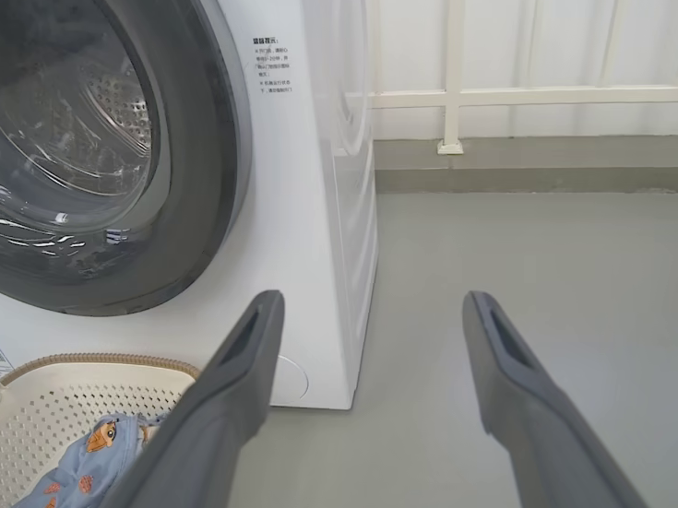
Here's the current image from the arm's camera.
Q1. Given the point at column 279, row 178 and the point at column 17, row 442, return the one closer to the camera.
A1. point at column 279, row 178

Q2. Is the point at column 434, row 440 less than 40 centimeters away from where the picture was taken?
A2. Nope

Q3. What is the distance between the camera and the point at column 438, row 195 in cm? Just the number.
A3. 116.1

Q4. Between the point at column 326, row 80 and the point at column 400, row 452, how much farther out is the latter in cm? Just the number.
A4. 15.8

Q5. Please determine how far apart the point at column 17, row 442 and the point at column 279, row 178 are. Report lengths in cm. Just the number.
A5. 46.1

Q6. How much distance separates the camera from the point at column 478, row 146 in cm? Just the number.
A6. 122.2

